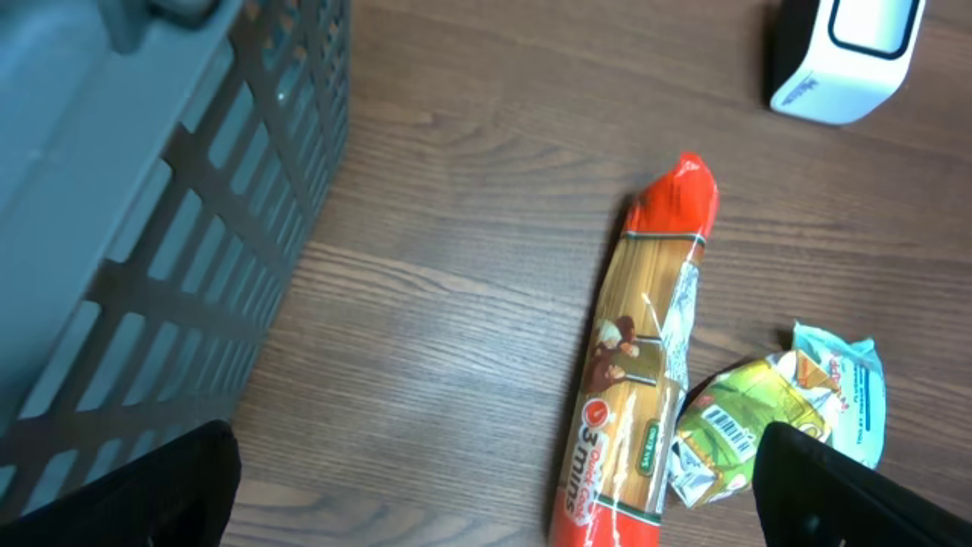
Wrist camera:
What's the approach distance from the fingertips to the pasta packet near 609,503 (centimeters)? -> 12.7 centimeters
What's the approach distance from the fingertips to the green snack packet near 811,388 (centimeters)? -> 19.4 centimeters
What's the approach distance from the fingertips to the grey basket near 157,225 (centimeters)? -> 4.9 centimeters
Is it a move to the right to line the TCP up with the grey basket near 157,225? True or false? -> False
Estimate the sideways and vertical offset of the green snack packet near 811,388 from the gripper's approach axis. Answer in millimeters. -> 220 millimeters right, 143 millimeters down
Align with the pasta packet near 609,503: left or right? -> Right
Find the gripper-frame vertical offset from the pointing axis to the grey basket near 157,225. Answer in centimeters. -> 2.8 centimeters up
